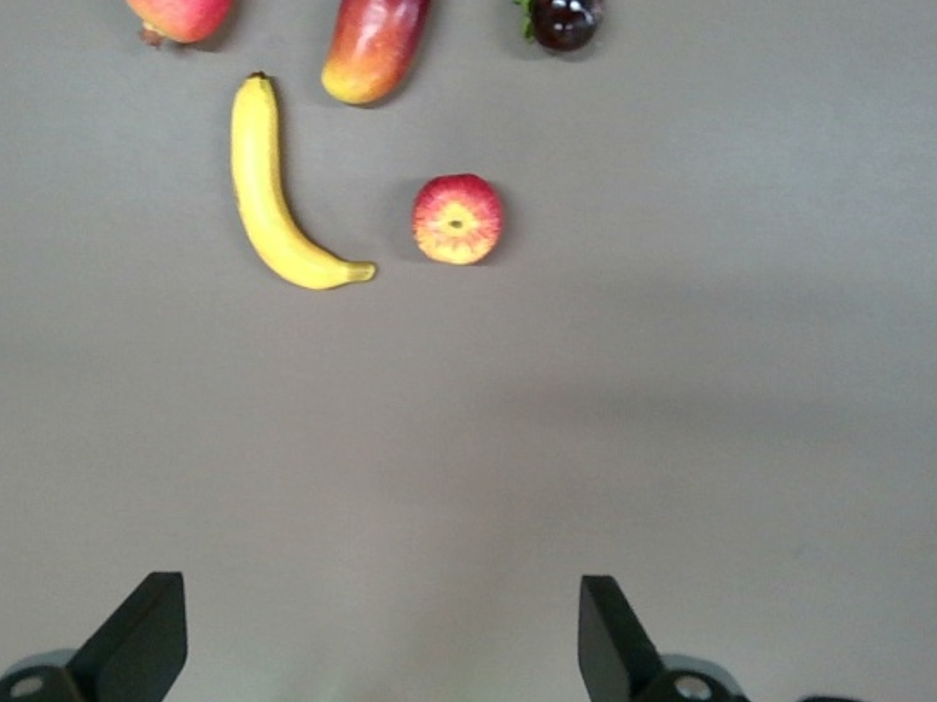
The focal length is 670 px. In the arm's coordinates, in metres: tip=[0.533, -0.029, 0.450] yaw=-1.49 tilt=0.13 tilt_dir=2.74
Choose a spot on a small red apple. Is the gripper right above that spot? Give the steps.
Small red apple: at (458, 210)
Spot straight below the gripper: (441, 325)
Offset right in the picture ≈ 0.018 m
Offset up in the picture ≈ 0.102 m
Picture right, in the arm's axes = (cos(yaw), sin(yaw)) = (cos(-1.49), sin(-1.49)) = (0.081, -0.997)
Picture up, in the arm's axes = (-sin(yaw), cos(yaw)) = (0.997, 0.081)
Move = offset right · picture right + offset up · picture up = 0.018 · (0.081, -0.997) + 0.102 · (0.997, 0.081) = (0.103, -0.010) m
New position = tip + move = (0.533, -0.029) + (0.103, -0.010) = (0.636, -0.039) m
Length of the move = √(0.103² + (-0.010)²) = 0.103 m
Lined up (within 0.02 m)? 0.103 ≥ 0.02, so no
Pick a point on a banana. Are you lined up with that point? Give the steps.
Banana: at (301, 261)
Spot straight below the gripper: (441, 325)
Offset right in the picture ≈ -0.116 m
Offset up in the picture ≈ 0.063 m
Picture right, in the arm's axes = (cos(yaw), sin(yaw)) = (cos(-1.49), sin(-1.49)) = (0.081, -0.997)
Picture up, in the arm's axes = (-sin(yaw), cos(yaw)) = (0.997, 0.081)
Move = offset right · picture right + offset up · picture up = -0.116 · (0.081, -0.997) + 0.063 · (0.997, 0.081) = (0.053, 0.121) m
New position = tip + move = (0.533, -0.029) + (0.053, 0.121) = (0.586, 0.092) m
Length of the move = √(0.053² + 0.121²) = 0.132 m
Lined up (within 0.02 m)? 0.132 ≥ 0.02, so no
